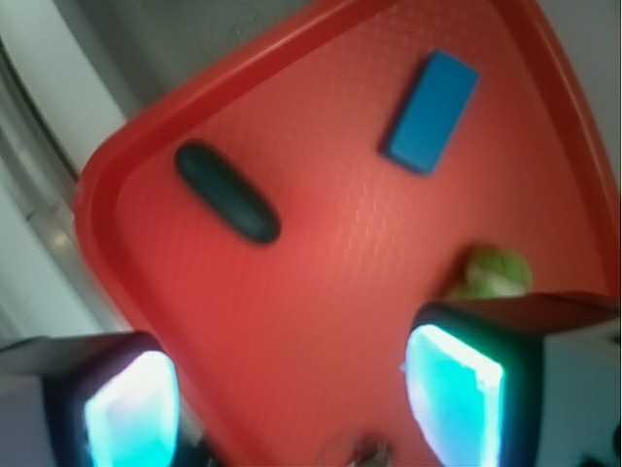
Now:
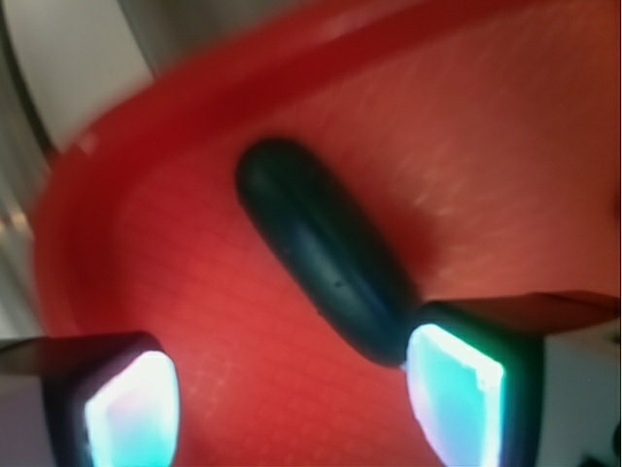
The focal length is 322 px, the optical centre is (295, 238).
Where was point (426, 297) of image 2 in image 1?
[296, 227]
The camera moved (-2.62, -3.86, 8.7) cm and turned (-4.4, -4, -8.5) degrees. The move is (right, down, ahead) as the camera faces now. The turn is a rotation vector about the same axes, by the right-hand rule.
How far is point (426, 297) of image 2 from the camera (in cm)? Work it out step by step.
Match in image 1: (296, 227)
Lens distortion: small
Without the rotation = (296, 227) rotated by (4.4, 4, 8.5) degrees = (322, 204)
Parallax in x = 322 - 426 = -104 px
Pixels from centre = 322 - 295 = 27 px
Depth = (focal length × move right - pixels from centre × move ahead) / parallax = (322 × (-2.62) - 27 × 8.7) / (-104) = (-843.64 - 234.9) / (-104) = -1078.54 / (-104) = 10.4 cm
